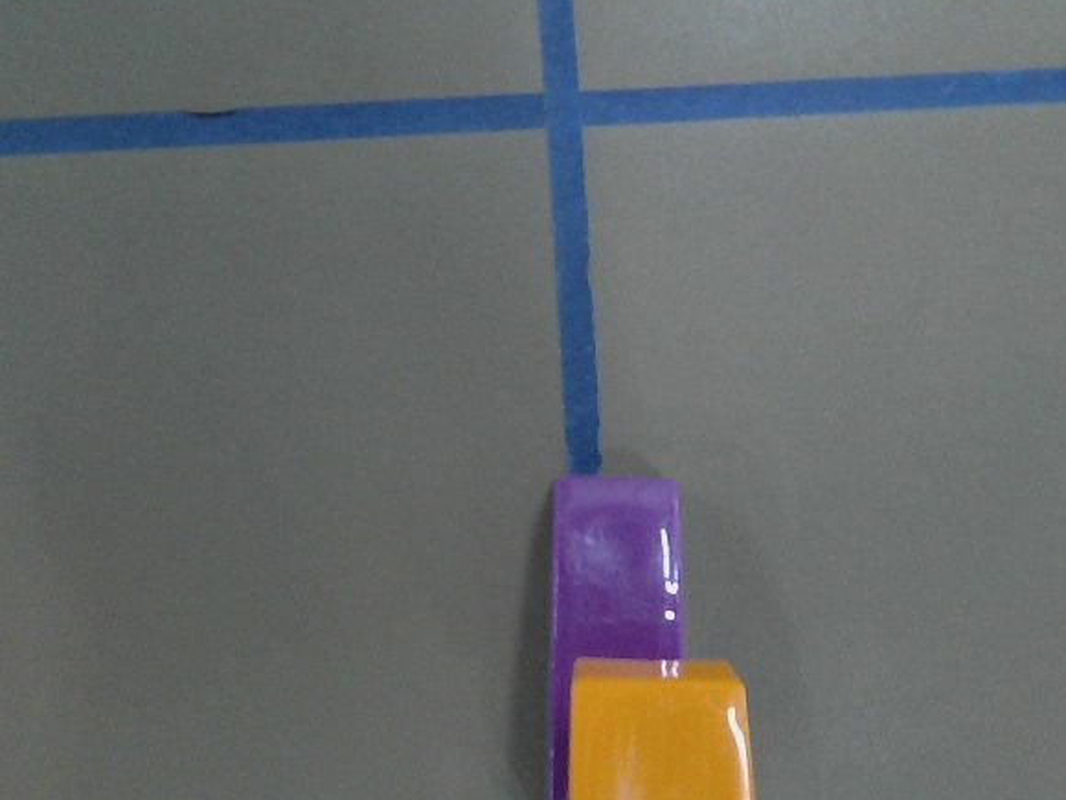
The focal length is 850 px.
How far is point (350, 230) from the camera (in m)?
0.230
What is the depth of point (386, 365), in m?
0.229
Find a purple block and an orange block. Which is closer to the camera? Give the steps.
Purple block: at (618, 534), depth ≈ 20.3 cm
Orange block: at (658, 780), depth ≈ 16.3 cm
Comparison: 16.3 < 20.3
Answer: orange block
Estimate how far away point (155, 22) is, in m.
0.230
